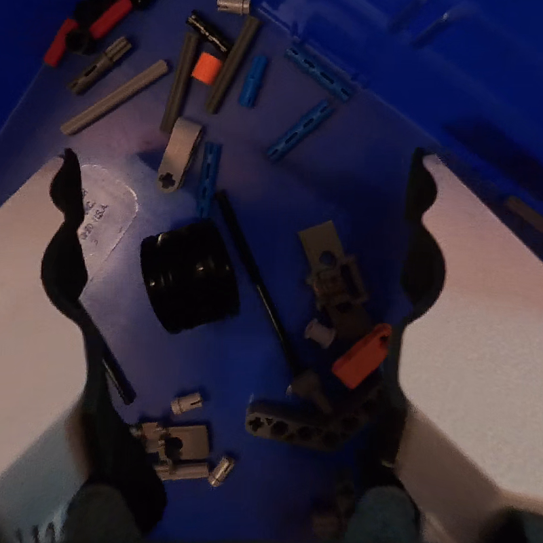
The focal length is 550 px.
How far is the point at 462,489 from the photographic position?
0.223ft

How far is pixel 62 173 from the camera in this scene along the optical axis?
11.6cm

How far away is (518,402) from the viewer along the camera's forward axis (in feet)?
0.244

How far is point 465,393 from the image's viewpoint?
0.075m

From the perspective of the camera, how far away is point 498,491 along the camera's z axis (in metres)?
0.065

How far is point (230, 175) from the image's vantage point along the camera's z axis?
0.172m
